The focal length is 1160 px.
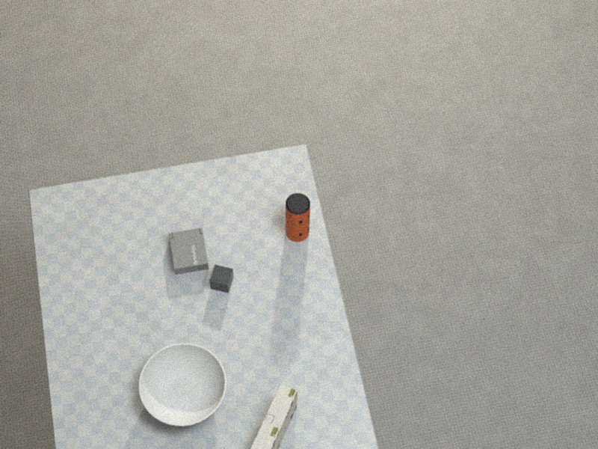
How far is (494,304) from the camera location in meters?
3.249

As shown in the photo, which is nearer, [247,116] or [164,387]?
[164,387]

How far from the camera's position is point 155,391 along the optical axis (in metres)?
2.387

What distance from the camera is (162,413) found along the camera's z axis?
2.359 m

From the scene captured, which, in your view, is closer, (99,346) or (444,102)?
(99,346)

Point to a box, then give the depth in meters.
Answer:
(188, 251), 2.523 meters

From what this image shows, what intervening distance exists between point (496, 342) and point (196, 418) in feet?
3.716

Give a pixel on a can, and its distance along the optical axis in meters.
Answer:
(297, 217), 2.463 meters

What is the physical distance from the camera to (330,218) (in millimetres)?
3373

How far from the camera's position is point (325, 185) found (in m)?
3.426

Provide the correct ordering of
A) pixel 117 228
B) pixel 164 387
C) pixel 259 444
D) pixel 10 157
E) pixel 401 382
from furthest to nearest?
pixel 10 157 → pixel 401 382 → pixel 117 228 → pixel 164 387 → pixel 259 444

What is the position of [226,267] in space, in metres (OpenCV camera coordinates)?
(-0.155, 0.092, 2.492)

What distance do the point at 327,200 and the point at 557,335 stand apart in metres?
0.759

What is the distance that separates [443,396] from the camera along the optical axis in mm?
3120

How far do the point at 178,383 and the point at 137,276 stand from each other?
26.6 centimetres

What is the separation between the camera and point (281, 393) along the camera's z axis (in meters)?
2.301

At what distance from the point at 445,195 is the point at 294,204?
105.1 centimetres

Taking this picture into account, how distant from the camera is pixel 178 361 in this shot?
2413 millimetres

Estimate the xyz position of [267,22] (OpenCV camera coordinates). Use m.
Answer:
(-0.099, -0.645, 3.707)
